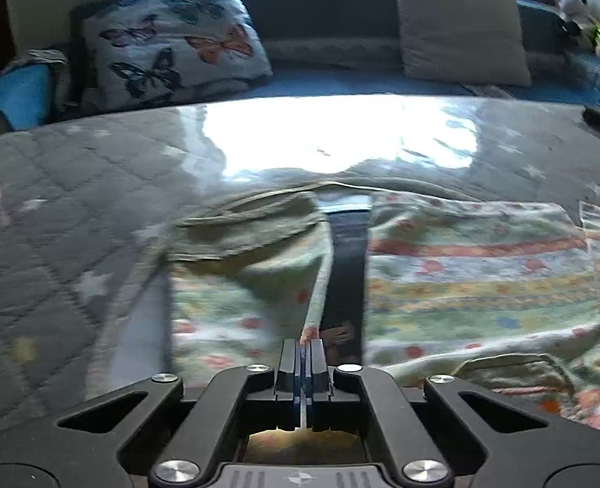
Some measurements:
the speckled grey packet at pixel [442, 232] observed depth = Can't see any speckled grey packet
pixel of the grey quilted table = [58, 210]
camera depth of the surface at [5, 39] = 150.2 cm
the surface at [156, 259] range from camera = 27.0 cm
